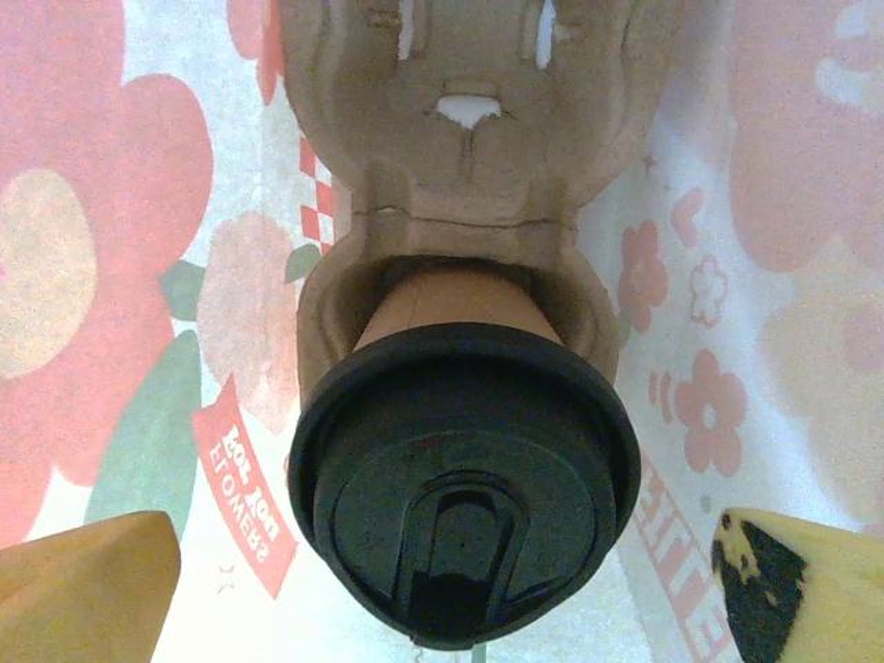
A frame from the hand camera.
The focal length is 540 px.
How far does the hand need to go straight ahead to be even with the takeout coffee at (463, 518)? About 26 mm.
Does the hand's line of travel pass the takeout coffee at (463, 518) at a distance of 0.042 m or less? Yes.
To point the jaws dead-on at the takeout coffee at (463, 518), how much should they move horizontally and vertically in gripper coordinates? 5 mm right and 22 mm down.
